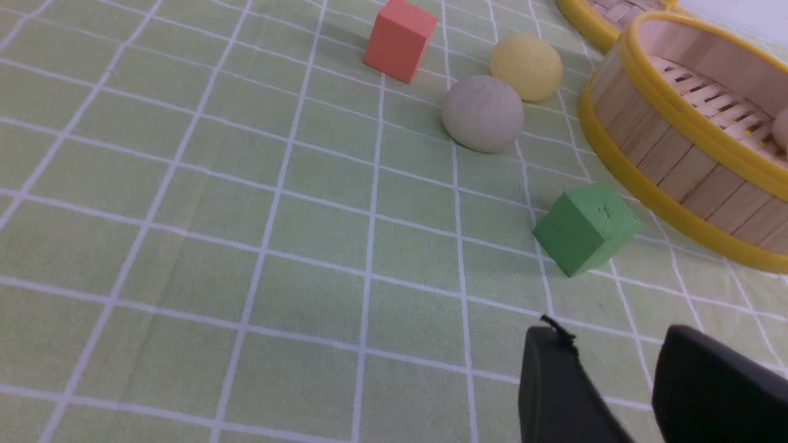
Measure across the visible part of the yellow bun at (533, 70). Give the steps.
True span ≈ 5.4 cm
Opposite edges: (499, 42), (556, 89)
Apparent span = √((556 - 499)² + (89 - 42)²) = 74 px
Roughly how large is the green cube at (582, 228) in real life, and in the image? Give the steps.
True span ≈ 4.8 cm
Opposite edges: (551, 256), (619, 196)
Apparent span = √((619 - 551)² + (256 - 196)²) = 91 px
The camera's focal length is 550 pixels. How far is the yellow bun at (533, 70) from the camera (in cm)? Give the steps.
Depth = focal length · true span / apparent span = 550 · 5.4 / 74 = 40.1 cm
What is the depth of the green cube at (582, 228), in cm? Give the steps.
Depth = focal length · true span / apparent span = 550 · 4.8 / 91 = 29.0 cm
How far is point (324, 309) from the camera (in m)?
0.233
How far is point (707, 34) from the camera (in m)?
0.471
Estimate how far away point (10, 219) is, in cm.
21.4
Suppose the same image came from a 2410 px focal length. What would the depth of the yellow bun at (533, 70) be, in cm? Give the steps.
Depth = focal length · true span / apparent span = 2410 · 5.4 / 74 = 175.9 cm
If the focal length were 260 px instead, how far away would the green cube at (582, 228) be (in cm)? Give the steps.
Depth = focal length · true span / apparent span = 260 · 4.8 / 91 = 13.7 cm
